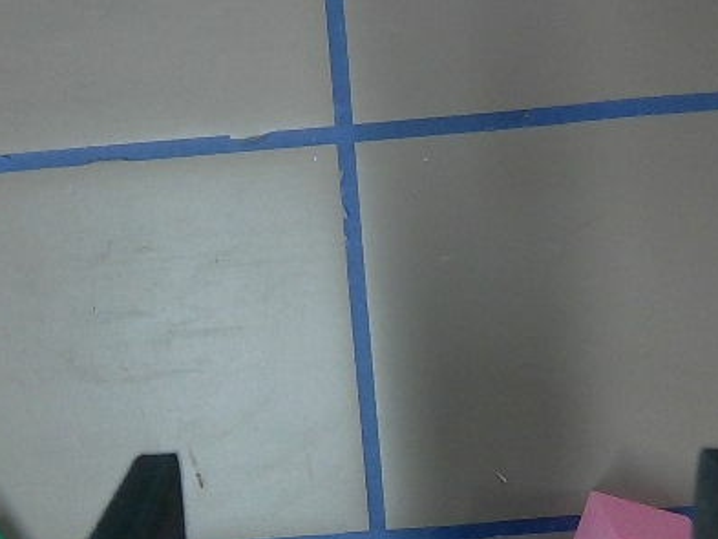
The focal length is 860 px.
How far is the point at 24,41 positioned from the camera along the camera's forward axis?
0.465 metres

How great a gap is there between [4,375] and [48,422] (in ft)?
0.121

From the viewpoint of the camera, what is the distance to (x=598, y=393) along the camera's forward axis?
48.7 cm

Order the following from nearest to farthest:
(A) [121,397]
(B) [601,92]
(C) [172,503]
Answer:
(C) [172,503] < (B) [601,92] < (A) [121,397]

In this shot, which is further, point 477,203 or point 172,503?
point 477,203

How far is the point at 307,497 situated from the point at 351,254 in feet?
0.479

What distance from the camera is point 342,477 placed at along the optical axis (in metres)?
0.500

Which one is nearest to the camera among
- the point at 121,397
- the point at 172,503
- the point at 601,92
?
the point at 172,503

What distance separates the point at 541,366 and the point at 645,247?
0.290 feet

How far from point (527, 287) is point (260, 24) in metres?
0.206

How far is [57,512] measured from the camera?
50.8cm

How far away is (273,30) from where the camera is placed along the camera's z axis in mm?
460

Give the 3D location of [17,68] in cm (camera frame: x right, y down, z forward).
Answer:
(-18.6, -10.9, 46.7)

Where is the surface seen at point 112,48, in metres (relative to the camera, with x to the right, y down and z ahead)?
(-0.133, -0.120, 0.464)

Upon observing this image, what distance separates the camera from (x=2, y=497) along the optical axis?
1.665 feet

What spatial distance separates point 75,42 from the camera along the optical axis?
46.4 cm

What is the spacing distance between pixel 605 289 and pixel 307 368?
0.174 metres

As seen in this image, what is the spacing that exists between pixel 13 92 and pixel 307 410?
0.787 feet

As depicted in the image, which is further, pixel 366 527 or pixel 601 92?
pixel 366 527

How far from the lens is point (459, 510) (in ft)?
1.642

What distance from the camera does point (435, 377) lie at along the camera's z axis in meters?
0.488

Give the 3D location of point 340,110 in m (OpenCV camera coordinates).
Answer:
(-0.010, -0.087, 0.466)

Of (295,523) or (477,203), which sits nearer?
(477,203)
